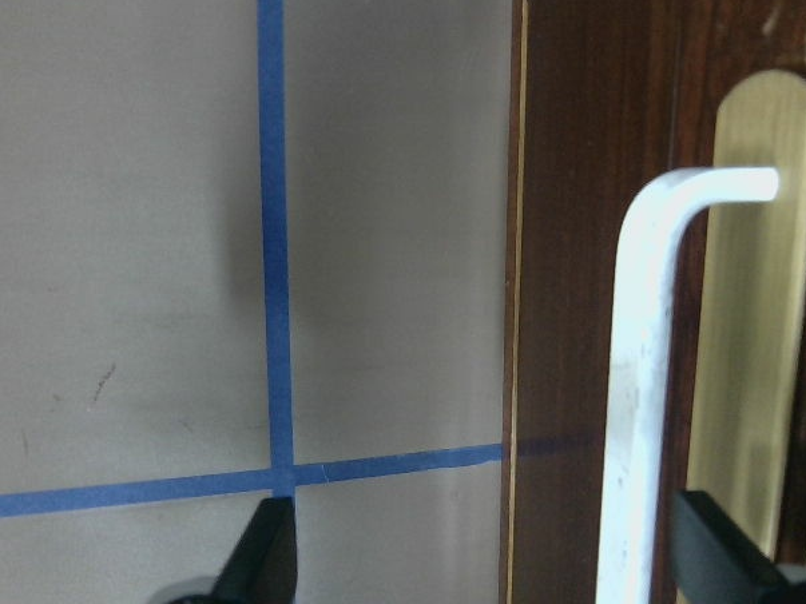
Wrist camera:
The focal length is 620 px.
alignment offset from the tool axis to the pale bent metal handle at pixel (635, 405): 3.4 centimeters right, 3.3 centimeters up
